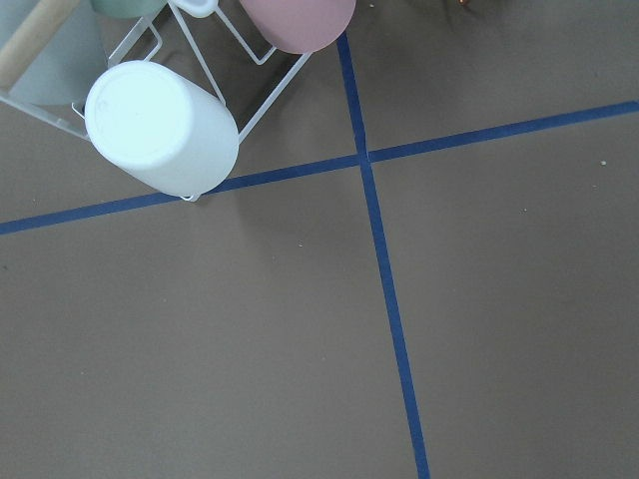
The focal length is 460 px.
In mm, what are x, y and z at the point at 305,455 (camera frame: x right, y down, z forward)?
(-13, 186, 404)

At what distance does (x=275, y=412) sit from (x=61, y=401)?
0.191 metres

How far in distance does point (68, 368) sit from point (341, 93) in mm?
342

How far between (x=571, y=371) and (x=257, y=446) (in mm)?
278

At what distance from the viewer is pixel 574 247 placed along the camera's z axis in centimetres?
39.4

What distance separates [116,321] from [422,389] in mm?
274

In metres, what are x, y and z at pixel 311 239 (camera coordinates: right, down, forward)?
(-0.008, -0.003, 0.403)

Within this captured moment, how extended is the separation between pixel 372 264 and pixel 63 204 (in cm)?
27.8

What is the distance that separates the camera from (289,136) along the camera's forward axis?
1.322 feet

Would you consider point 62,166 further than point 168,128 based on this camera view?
Yes

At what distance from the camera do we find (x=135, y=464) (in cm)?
40.9

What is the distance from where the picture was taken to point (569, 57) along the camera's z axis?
1.289 feet

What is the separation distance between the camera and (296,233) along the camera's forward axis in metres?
0.403

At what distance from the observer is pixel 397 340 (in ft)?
1.313

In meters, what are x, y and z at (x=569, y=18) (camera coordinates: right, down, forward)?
(0.212, -0.190, 0.393)

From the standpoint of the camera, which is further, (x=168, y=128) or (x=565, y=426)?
(x=565, y=426)

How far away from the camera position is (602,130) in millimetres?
392

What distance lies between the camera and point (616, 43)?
0.391 meters

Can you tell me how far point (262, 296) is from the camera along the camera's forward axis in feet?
1.327

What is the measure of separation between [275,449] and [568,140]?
36.6cm

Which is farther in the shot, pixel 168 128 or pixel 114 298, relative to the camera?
pixel 114 298
